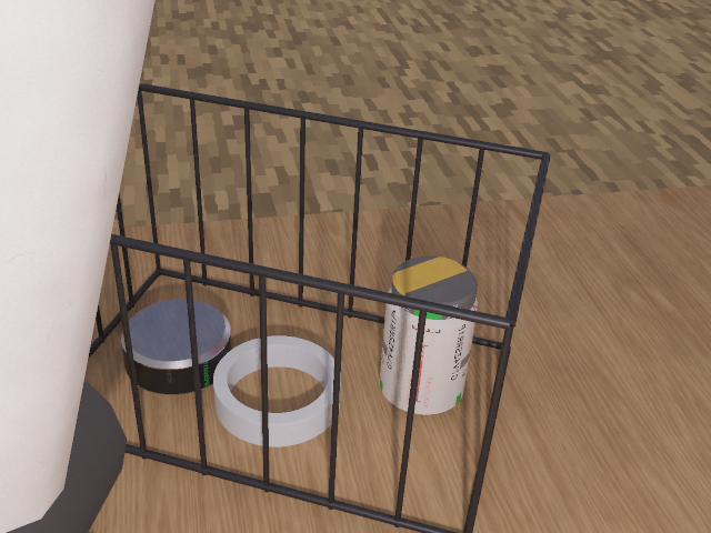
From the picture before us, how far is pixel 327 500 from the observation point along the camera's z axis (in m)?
0.55

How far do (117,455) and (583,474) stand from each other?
0.35 meters

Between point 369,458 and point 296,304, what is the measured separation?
187 millimetres

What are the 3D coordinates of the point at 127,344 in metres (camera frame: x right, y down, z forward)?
(-0.145, 0.050, 0.522)

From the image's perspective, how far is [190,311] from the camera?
0.49 metres

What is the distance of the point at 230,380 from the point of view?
0.64m

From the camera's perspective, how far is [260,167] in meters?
2.61

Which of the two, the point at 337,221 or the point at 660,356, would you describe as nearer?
the point at 660,356

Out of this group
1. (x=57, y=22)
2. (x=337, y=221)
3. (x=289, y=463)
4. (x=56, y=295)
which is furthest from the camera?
(x=337, y=221)

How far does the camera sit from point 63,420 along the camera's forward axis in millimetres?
303

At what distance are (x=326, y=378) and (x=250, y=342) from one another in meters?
0.07

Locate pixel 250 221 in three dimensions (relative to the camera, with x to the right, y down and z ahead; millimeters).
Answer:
(-89, -38, 698)

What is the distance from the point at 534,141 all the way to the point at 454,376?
7.759 ft

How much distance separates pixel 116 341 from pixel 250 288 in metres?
0.13

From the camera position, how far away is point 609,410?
64.6 centimetres

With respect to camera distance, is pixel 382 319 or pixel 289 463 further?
pixel 382 319

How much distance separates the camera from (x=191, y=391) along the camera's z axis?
0.63 metres

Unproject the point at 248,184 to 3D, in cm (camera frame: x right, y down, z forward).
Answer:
(-8.8, -6.7, 67.7)

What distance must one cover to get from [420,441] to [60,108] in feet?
1.49

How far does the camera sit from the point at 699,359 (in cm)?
70.2

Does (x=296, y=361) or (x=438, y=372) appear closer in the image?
(x=438, y=372)

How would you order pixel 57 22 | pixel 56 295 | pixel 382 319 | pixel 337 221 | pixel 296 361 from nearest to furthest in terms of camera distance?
1. pixel 57 22
2. pixel 56 295
3. pixel 296 361
4. pixel 382 319
5. pixel 337 221

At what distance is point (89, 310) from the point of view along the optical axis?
0.28 m
